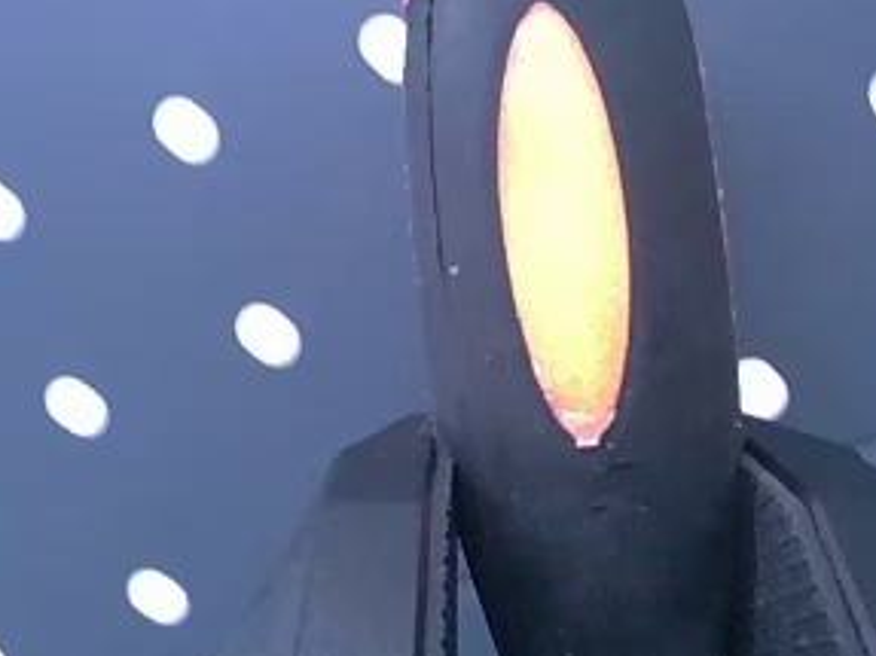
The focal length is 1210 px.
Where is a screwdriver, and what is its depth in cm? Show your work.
Pixel: (563, 370)
Edges: (453, 481), (738, 448)
Size in pixels = √((738 − 453)² + (481 − 448)²) = 287 px
Actual size ≈ 2.1 cm
Distance from the camera = focal length × actual size ÷ size in pixels = 1210 × 2.1 ÷ 287 = 8.9 cm
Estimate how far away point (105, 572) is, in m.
0.150
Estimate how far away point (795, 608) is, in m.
0.076
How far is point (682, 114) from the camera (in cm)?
8.7
